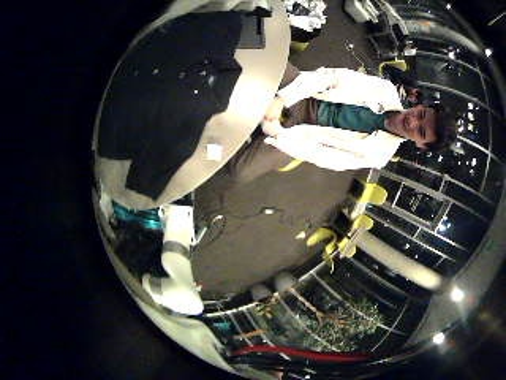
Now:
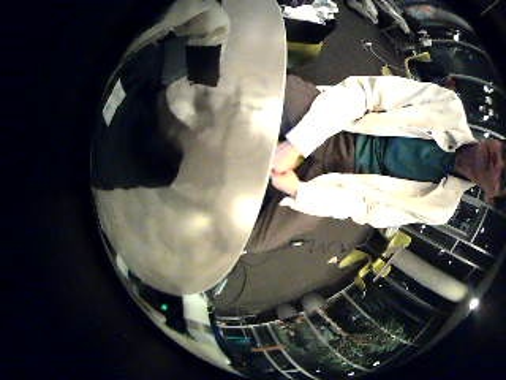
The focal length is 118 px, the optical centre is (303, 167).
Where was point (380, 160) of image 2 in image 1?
[334, 118]
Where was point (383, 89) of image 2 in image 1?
[340, 76]
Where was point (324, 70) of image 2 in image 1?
[307, 62]
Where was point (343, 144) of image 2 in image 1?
[311, 107]
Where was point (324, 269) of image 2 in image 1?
[294, 245]
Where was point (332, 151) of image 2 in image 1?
[304, 111]
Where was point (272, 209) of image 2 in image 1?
[258, 145]
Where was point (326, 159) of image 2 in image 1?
[299, 116]
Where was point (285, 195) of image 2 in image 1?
[269, 136]
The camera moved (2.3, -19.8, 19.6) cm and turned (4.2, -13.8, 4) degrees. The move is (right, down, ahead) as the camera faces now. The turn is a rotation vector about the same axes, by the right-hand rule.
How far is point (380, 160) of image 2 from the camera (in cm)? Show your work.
Match in image 1: (334, 118)
Lens distortion: too large to triangulate
Depth: about 34.6 cm
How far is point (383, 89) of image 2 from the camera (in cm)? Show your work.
Match in image 1: (340, 76)
Lens distortion: too large to triangulate
Depth: about 25.6 cm
